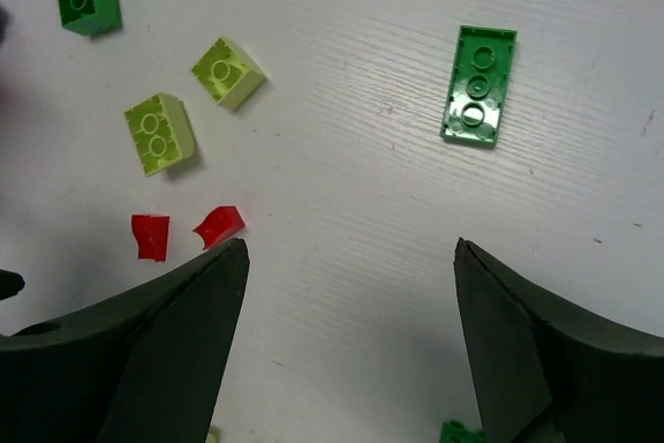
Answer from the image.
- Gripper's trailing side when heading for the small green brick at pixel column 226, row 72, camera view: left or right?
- right
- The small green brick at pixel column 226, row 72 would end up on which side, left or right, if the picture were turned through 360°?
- left
